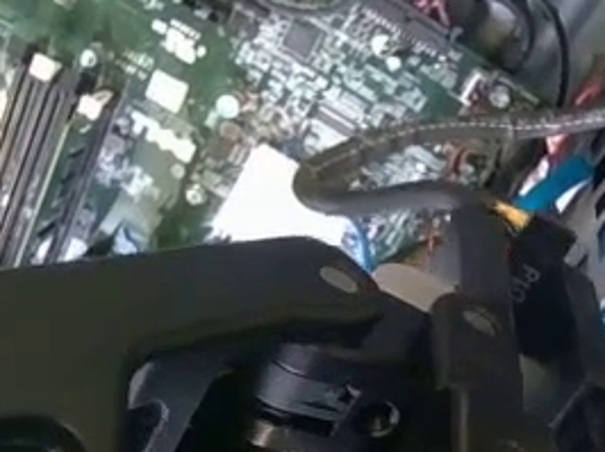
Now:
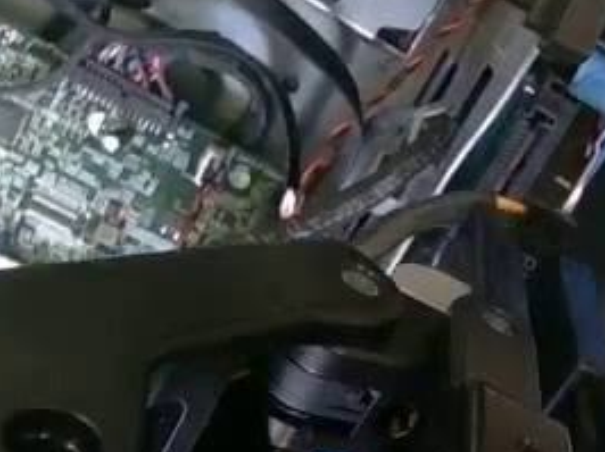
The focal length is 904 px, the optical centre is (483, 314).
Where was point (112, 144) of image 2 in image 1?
[394, 63]
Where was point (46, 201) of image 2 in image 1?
[330, 112]
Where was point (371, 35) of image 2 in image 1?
out of view
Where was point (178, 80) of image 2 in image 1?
[452, 6]
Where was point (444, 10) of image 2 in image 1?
out of view
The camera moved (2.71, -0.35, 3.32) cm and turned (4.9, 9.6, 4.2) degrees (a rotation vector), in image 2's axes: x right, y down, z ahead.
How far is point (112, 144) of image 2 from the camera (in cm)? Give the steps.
Same point in image 1: (394, 63)
Lens distortion: small
Without the rotation = (394, 63) rotated by (-4.9, -9.6, -4.2) degrees = (225, 151)
Parallax in x = 225 - 112 = 113 px
Pixels from centre = 225 - 483 = -258 px
Depth = (focal length · move right - pixels from centre · move ahead) / parallax = (904 · 2.71 - (-258) · 3.32) / 113 = (2449.84 - (-856.56)) / 113 = 3306.4 / 113 = 29.3 cm
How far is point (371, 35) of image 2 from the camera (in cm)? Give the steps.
Same point in image 1: out of view, so can't triangulate
Estimated depth ≈ 20.9 cm
